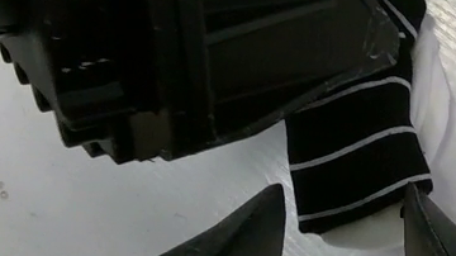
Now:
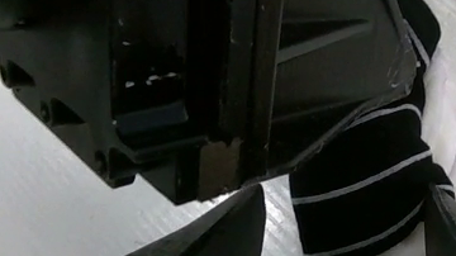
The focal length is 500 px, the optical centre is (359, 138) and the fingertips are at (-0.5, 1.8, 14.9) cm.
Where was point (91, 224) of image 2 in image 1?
[141, 202]
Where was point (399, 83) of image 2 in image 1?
[379, 54]
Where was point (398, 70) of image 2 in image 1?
[375, 42]
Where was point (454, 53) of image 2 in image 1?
[445, 20]
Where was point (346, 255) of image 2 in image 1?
[336, 216]
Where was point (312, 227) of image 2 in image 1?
[304, 190]
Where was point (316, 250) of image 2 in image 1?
[308, 211]
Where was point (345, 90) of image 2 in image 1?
[310, 65]
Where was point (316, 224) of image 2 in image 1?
[307, 188]
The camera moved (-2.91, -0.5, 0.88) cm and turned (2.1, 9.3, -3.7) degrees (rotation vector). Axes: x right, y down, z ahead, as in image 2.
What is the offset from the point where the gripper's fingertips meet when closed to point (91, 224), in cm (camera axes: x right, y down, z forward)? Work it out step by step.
In image 1: (141, 202)
Lens distortion: small
Without the rotation = (141, 202) rotated by (-2.1, -9.3, 3.7) degrees = (30, 209)
Disparity in x = 30 - 91 = -61 px
Pixels from centre = 30 - 359 = -329 px
Depth = (focal length · move right - pixels from centre · move ahead) / disparity = (500 · (-2.91) - (-329) · 0.88) / (-61) = (-1455 - (-289.52)) / (-61) = -1165.48 / (-61) = 19.1 cm
Right of the camera = (x - centre x) · depth / focal length = (91 - 359) · 19.1 / 500 = -10.2 cm
Down from the camera = (y - centre y) · depth / focal length = (224 - 138) · 19.1 / 500 = 3.3 cm
From the fingertips = (right, down, depth) - fingertips = (-10.2, 3.3, 19.1) - (-0.5, 1.8, 14.9) = (-9.7, 1.5, 4.2) cm
Between the fingers? no
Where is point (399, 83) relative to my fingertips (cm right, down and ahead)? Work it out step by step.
In image 1: (379, 54)
Lens distortion: small
Without the rotation = (379, 54) rotated by (-2.1, -9.3, 3.7) degrees = (303, 71)
Disparity in x = 303 - 399 = -96 px
Pixels from centre = 303 - 359 = -56 px
Depth = (focal length · move right - pixels from centre · move ahead) / disparity = (500 · (-2.91) - (-56) · 0.88) / (-96) = (-1455 - (-49.28)) / (-96) = -1405.72 / (-96) = 14.6 cm
Right of the camera = (x - centre x) · depth / focal length = (399 - 359) · 14.6 / 500 = 1.2 cm
Down from the camera = (y - centre y) · depth / focal length = (83 - 138) · 14.6 / 500 = -1.6 cm
From the fingertips = (right, down, depth) - fingertips = (1.2, -1.6, 14.6) - (-0.5, 1.8, 14.9) = (1.7, -3.4, -0.3) cm
Between the fingers? no
